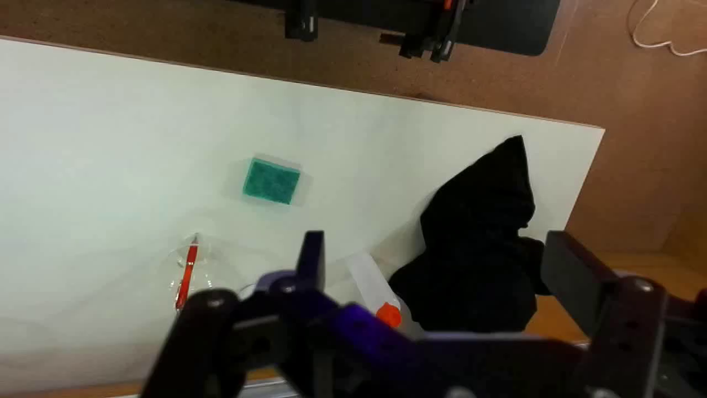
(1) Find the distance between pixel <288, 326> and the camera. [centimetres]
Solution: ~10.7 centimetres
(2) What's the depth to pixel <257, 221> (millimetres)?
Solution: ~714 millimetres
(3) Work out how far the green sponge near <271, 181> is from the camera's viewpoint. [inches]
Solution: ~26.6 inches
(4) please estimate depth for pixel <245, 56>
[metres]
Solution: ~1.287 metres
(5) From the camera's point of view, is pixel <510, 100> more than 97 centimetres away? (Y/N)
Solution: Y
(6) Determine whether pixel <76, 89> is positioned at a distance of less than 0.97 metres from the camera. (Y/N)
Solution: Y
